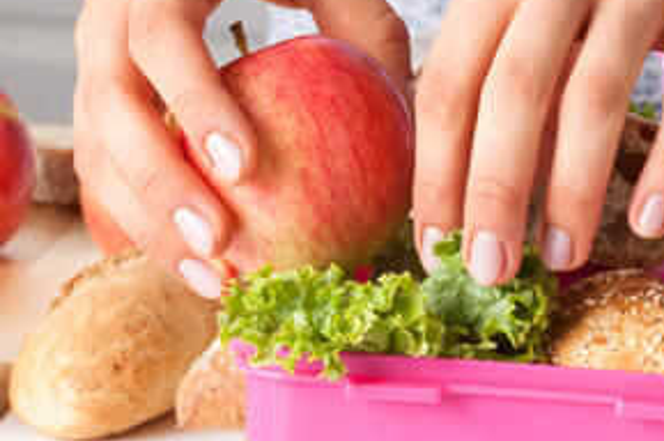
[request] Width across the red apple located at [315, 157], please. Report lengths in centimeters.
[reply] 7.1
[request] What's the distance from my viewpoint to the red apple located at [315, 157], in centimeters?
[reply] 86.5
